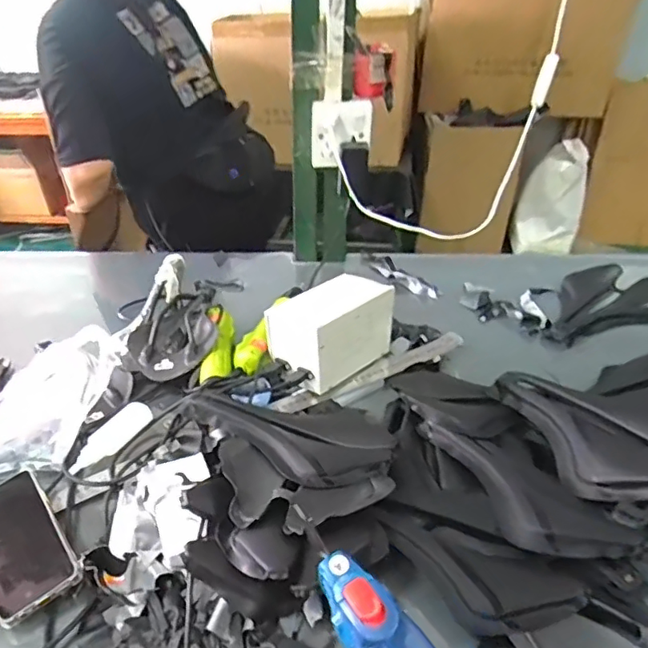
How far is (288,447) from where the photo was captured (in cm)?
54.7

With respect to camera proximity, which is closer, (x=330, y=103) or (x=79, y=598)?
(x=79, y=598)

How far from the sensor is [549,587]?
0.471 metres

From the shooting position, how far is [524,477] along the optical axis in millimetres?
565

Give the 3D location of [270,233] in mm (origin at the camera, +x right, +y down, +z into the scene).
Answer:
(-129, -199, 1295)

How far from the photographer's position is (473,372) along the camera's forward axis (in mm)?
896

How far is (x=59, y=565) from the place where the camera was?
0.460 m

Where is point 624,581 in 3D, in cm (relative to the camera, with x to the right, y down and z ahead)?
(25.9, 22.7, 48.6)

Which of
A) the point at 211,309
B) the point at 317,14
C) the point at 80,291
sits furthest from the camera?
the point at 80,291

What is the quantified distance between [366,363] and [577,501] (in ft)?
1.022

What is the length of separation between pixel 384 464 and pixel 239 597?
188 mm

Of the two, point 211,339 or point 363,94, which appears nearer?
point 211,339

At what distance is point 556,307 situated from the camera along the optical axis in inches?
36.52

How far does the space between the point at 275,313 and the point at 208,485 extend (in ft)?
0.864

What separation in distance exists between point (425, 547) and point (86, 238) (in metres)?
1.237

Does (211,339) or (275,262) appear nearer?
(211,339)

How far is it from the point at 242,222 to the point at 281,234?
0.306 feet

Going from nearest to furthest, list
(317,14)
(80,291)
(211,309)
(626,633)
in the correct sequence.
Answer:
(626,633) → (211,309) → (317,14) → (80,291)

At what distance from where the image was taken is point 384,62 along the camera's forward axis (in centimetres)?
87.2

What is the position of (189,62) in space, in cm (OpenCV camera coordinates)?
(-29.7, -55.1, 124.5)

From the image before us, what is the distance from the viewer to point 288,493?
487mm

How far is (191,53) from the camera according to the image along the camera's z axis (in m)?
1.251

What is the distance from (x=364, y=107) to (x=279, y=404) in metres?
0.472
